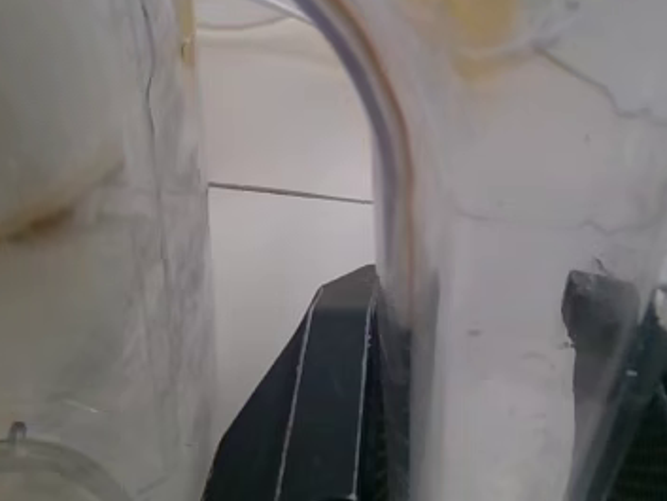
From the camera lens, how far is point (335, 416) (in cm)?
6.5

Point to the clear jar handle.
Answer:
(516,152)

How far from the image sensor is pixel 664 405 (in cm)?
6.5

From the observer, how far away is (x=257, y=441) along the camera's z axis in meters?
0.064

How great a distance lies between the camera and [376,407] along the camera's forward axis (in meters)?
0.066

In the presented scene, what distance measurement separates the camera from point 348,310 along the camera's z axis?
0.247ft
